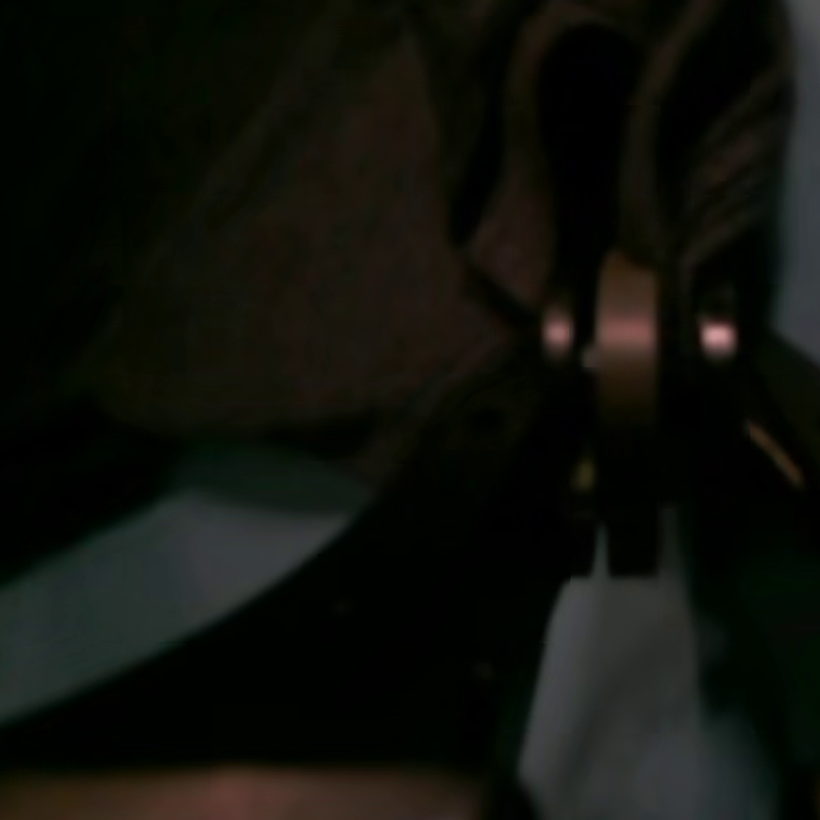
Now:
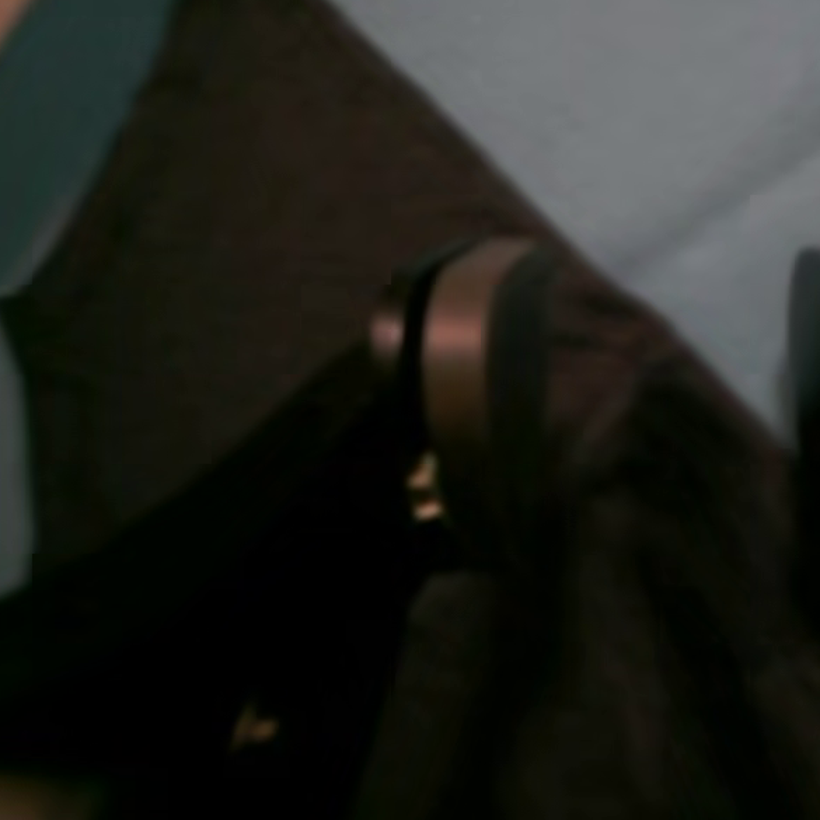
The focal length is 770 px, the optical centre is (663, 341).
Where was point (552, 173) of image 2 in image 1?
out of view
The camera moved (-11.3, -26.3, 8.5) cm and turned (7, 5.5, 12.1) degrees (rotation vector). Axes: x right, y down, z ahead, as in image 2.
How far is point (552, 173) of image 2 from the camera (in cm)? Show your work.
Match in image 1: out of view, so can't triangulate
Estimated depth ≈ 19.6 cm
